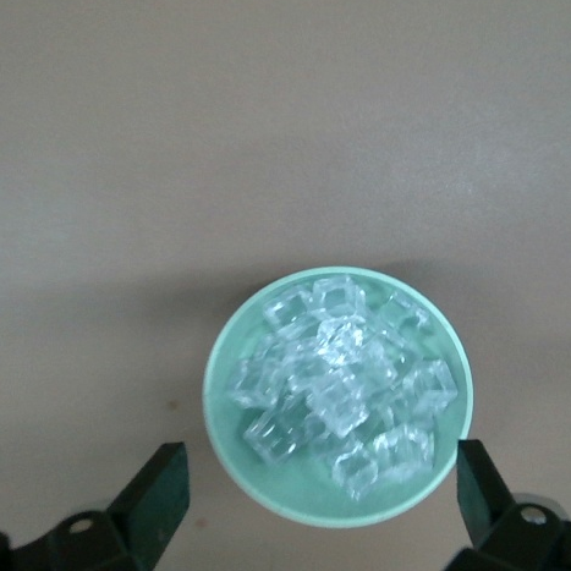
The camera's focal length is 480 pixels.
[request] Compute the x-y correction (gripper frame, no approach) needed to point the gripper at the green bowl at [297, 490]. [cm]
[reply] left 2 and down 7
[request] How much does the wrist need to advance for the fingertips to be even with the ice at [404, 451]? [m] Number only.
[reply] 0.08
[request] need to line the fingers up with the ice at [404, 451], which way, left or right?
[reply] right
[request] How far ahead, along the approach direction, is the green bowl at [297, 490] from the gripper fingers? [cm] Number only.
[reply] 8
